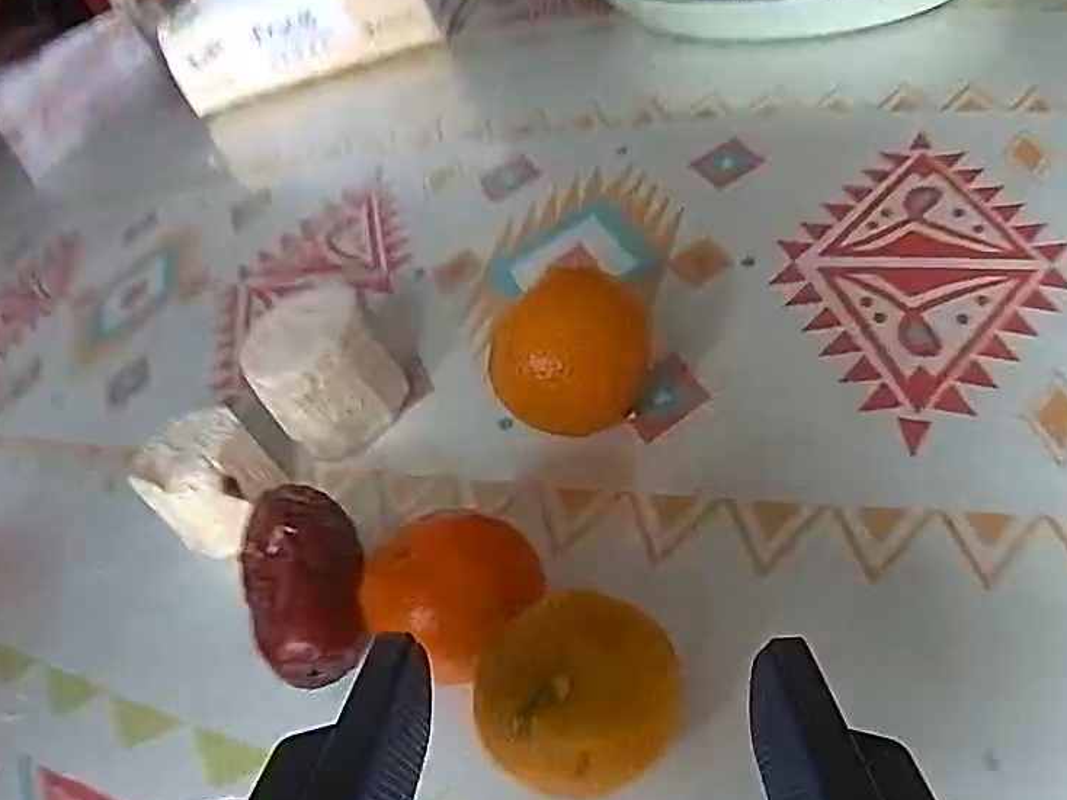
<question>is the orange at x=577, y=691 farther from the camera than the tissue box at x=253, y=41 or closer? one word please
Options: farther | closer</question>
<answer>closer</answer>
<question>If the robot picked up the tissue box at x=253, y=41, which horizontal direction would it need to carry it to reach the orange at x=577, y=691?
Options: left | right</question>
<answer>right</answer>
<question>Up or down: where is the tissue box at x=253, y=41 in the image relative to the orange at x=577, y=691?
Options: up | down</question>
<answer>up</answer>
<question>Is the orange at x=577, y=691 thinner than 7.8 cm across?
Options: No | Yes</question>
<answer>Yes</answer>
